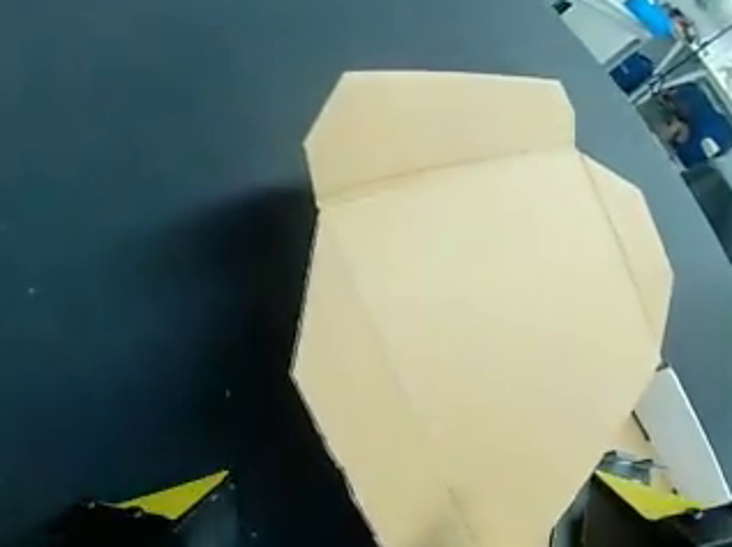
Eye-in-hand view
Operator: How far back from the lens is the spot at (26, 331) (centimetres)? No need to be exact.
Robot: It's 14 cm away.
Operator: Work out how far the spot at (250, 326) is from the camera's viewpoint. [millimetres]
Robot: Roughly 183 mm from the viewpoint.
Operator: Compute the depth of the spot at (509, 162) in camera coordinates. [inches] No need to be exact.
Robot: 8 in.
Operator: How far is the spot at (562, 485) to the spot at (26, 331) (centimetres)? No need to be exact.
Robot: I get 21 cm.
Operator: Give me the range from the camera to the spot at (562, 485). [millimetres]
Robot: That's 169 mm.
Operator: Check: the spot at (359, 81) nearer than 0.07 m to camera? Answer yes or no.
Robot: No.
